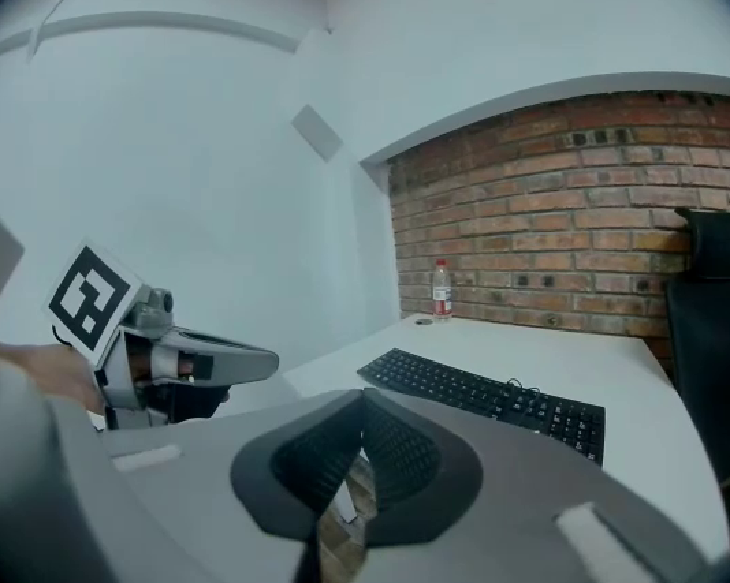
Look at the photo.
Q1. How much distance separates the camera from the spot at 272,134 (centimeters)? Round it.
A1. 66 cm, roughly.

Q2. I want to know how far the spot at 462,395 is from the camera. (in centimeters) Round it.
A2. The spot at 462,395 sits about 30 cm away.

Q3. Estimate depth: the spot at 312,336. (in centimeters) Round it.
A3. Maybe 83 cm.

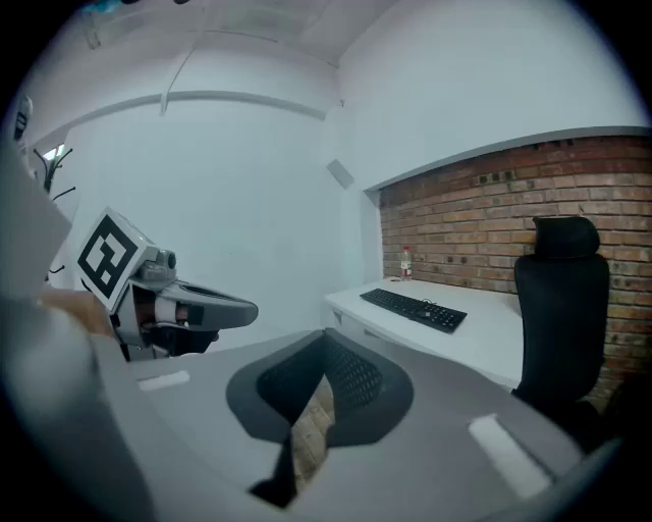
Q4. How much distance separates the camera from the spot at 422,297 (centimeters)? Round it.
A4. 64 cm, roughly.

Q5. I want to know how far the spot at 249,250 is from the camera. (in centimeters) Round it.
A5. The spot at 249,250 sits about 88 cm away.

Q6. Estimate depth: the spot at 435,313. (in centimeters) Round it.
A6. Maybe 43 cm.

